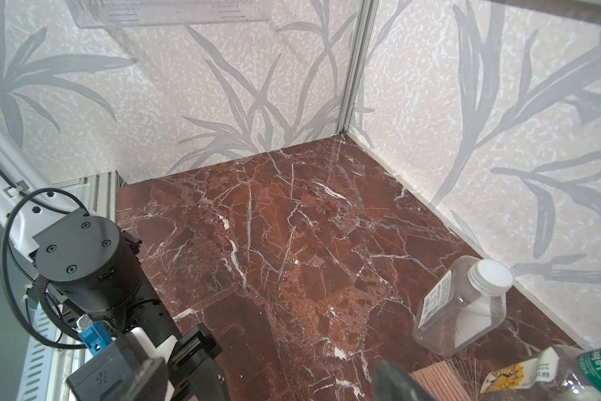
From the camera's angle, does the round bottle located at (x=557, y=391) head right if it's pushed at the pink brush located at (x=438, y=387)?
No.
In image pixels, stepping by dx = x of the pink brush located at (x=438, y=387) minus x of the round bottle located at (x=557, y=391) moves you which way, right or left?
Left.
